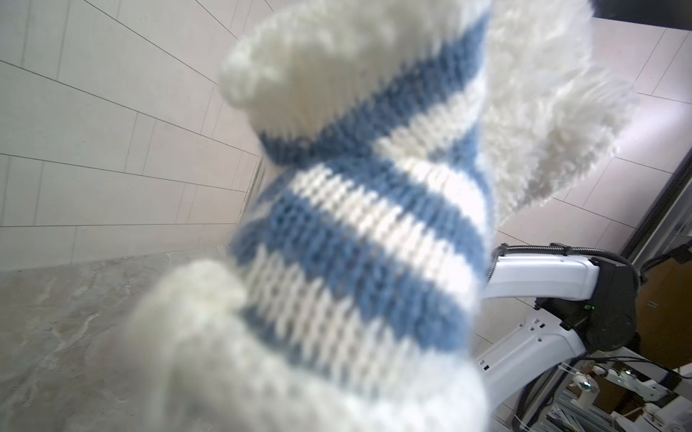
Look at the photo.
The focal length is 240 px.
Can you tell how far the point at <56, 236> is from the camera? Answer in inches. 19.3 in
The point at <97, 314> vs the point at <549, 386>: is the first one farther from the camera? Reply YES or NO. NO
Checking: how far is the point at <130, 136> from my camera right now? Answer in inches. 20.9 in
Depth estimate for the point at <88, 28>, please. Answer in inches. 16.4 in
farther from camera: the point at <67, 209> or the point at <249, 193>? the point at <249, 193>
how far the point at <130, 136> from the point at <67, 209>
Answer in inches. 7.2 in
